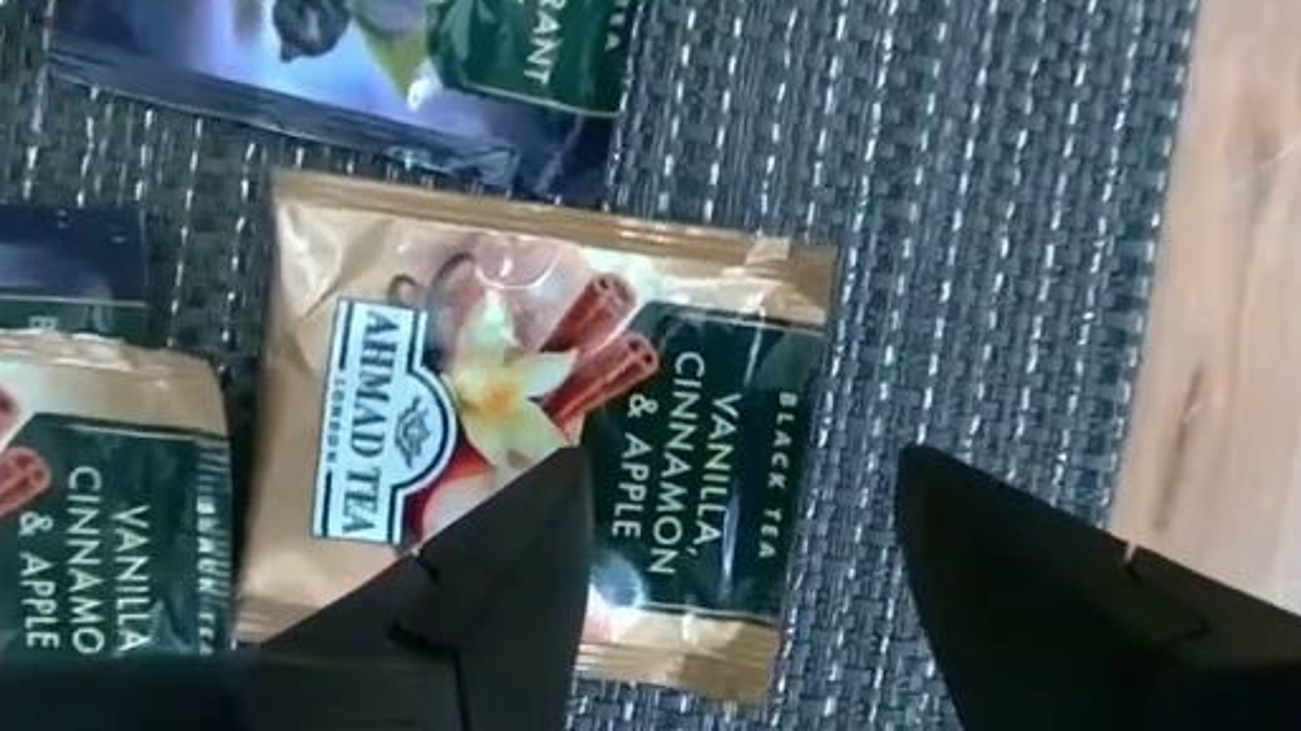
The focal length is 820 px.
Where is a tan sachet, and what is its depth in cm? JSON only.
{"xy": [499, 332], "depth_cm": 11.5}
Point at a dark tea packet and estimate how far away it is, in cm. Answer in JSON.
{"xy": [375, 16], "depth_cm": 11.5}
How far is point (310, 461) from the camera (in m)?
0.115
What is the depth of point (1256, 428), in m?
0.123
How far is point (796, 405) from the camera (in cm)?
11.8
